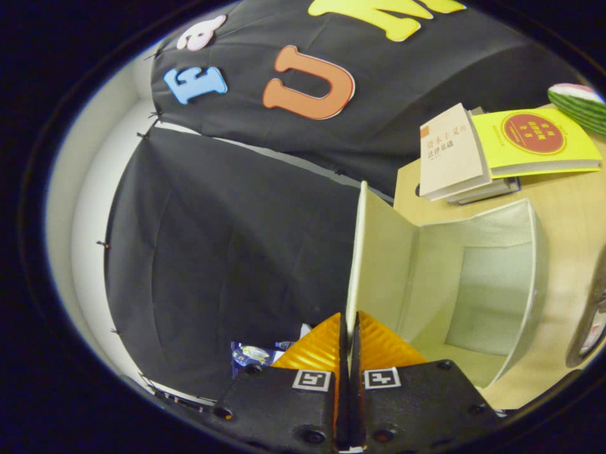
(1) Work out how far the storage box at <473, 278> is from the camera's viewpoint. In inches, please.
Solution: 12.0
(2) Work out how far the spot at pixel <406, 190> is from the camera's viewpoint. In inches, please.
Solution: 26.9
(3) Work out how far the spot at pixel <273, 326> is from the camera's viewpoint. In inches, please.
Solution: 36.8
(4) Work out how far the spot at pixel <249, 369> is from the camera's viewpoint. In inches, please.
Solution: 2.5
